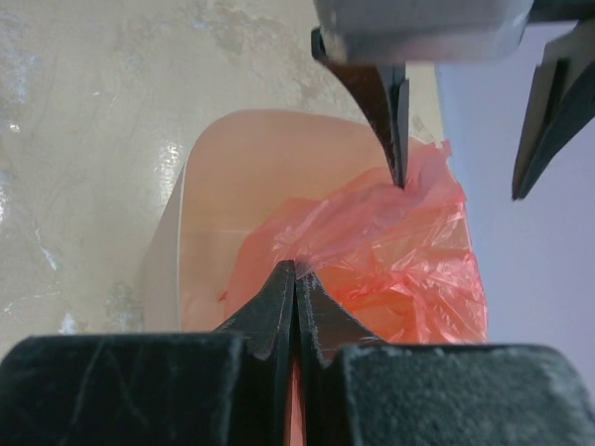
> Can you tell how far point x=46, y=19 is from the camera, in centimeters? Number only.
43.8
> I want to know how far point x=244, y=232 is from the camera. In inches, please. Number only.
19.1
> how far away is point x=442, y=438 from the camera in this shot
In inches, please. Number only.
1.1
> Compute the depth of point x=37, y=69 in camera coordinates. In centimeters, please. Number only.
42.2
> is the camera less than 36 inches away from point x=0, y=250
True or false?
true
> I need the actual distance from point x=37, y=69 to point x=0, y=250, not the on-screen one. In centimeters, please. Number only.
20.1
